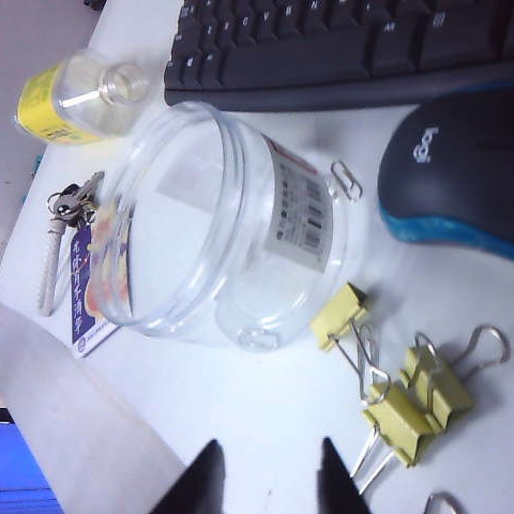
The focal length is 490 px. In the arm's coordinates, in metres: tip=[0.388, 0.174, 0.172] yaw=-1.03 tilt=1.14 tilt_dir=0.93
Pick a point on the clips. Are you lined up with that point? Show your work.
Clips: pixel (405, 401)
Spot straight below the gripper: (469, 467)
Error right in the picture ≈ -0.016 m
Error up in the picture ≈ 0.020 m
Picture right, in the arm's axes = (cos(yaw), sin(yaw)) = (cos(-1.03), sin(-1.03)) = (0.515, -0.857)
Picture up, in the arm's axes = (-sin(yaw), cos(yaw)) = (0.857, 0.515)
Move = error right · picture right + error up · picture up = -0.016 · (0.515, -0.857) + 0.020 · (0.857, 0.515) = (0.009, 0.024) m
Goal = tip + move = (0.388, 0.174) + (0.009, 0.024) = (0.397, 0.198) m
Length of the move = √(0.009² + 0.024²) = 0.026 m
Lined up (within 0.02 m)? 0.026 ≥ 0.02, so no
